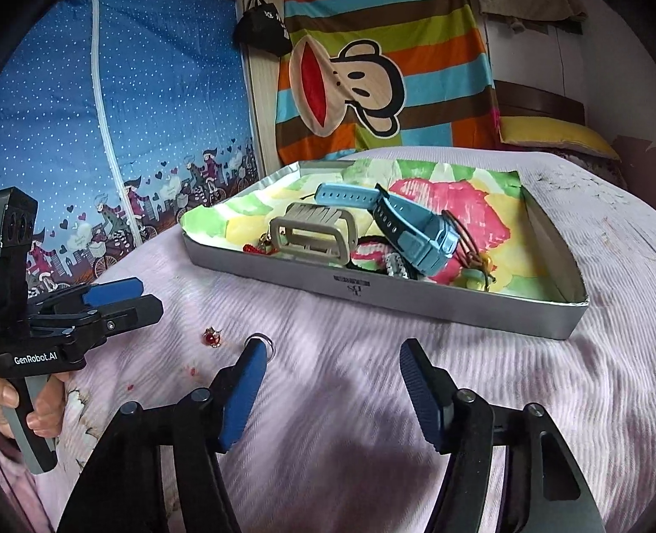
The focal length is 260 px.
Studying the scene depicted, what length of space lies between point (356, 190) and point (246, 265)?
0.10m

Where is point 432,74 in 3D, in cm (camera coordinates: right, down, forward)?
(58.5, -109.4, 109.3)

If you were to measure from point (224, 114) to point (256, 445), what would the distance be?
119.3 centimetres

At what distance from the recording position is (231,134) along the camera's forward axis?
98.8 cm

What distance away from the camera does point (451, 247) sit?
160 millimetres

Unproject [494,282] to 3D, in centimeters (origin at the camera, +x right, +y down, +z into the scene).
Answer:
(12.9, 1.1, 17.1)

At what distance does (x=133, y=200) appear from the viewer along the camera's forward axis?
65.2 centimetres

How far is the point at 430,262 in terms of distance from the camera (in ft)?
0.55

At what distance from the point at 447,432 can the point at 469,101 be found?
152.3 cm

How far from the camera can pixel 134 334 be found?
15.7 centimetres

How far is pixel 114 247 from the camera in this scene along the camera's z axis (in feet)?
2.03

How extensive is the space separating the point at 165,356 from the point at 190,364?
0.02 meters

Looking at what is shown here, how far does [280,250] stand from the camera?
0.20 m

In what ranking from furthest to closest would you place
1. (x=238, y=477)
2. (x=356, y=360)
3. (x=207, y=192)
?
1. (x=207, y=192)
2. (x=356, y=360)
3. (x=238, y=477)

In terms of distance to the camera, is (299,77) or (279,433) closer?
(279,433)

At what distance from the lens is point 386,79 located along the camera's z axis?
3.930ft

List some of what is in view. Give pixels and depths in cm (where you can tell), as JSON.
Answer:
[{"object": "grey watch", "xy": [316, 237]}, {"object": "chunky blue watch", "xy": [427, 237], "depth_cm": 16.3}, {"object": "small red-stone earring", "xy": [212, 337], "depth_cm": 16.2}]

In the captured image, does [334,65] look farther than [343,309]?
Yes
